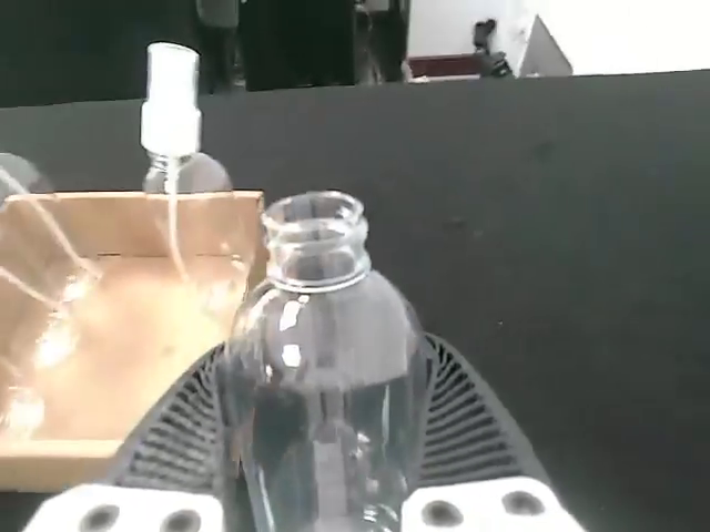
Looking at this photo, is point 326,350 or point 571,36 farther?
point 571,36

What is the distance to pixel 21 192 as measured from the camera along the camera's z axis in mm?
255

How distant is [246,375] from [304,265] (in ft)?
0.086

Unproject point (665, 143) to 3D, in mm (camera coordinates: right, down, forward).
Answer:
(228, -85, 365)

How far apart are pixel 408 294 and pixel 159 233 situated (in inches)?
6.22

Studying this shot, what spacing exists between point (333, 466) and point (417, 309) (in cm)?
18.7

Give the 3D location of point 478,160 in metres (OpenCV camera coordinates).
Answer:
(0.094, -0.073, 0.366)

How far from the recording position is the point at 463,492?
0.253 feet

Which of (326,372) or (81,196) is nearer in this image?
(326,372)

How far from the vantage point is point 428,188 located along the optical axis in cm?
35.0

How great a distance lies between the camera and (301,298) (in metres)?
0.105

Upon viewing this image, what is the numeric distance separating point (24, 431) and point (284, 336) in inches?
8.77

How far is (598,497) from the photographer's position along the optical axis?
0.225 meters

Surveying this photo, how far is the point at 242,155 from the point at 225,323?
0.150 m

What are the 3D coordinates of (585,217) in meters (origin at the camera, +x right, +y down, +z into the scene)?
(0.152, -0.028, 0.324)

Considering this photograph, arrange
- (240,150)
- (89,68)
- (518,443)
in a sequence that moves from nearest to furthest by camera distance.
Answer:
(518,443) → (240,150) → (89,68)

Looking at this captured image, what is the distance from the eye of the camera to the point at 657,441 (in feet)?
0.777

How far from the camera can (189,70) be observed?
20.7cm

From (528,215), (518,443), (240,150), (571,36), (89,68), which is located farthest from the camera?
(571,36)

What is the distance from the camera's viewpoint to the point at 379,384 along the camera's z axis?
4.09 inches

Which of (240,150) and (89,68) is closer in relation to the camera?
(240,150)

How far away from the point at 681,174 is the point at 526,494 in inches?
13.64

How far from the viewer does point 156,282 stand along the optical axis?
31.1 centimetres
